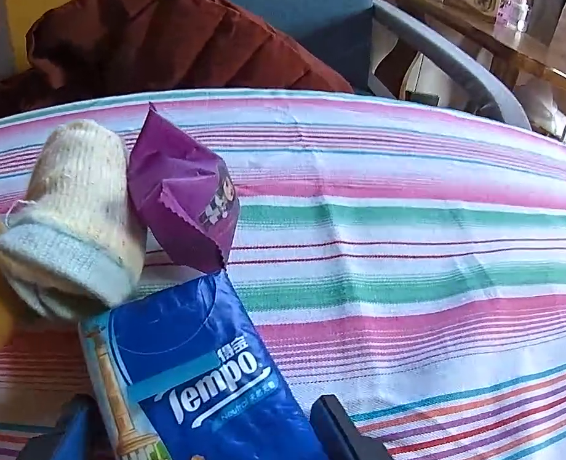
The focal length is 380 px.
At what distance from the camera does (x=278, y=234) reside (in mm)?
172

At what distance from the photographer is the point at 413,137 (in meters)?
0.254

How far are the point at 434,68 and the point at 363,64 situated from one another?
0.581 m

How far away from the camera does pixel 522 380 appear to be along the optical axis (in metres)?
0.133

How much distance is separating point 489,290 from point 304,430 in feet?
0.409

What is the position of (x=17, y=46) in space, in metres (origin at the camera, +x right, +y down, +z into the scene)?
(-0.515, -0.423, 0.586)

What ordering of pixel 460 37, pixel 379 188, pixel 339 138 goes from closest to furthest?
pixel 379 188 < pixel 339 138 < pixel 460 37

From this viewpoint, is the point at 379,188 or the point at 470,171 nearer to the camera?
the point at 379,188

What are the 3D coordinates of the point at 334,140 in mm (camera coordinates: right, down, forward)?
(33, -56, 233)

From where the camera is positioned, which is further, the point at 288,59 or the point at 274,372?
the point at 288,59

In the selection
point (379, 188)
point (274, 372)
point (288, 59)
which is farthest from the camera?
point (288, 59)

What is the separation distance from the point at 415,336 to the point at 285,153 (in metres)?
0.124

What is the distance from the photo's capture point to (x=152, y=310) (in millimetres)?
110

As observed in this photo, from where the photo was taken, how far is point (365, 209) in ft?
0.627

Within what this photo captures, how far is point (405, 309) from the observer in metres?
0.152

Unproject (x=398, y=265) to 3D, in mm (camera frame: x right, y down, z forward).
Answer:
(53, 14, 168)

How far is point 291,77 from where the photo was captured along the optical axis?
0.375m

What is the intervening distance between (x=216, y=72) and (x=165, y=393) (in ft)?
1.155

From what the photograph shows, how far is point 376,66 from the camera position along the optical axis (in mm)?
1092

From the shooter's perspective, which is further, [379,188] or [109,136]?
[379,188]

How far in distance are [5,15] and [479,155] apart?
0.845 metres

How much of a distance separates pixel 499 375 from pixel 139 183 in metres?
0.163

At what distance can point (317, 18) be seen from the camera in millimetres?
694
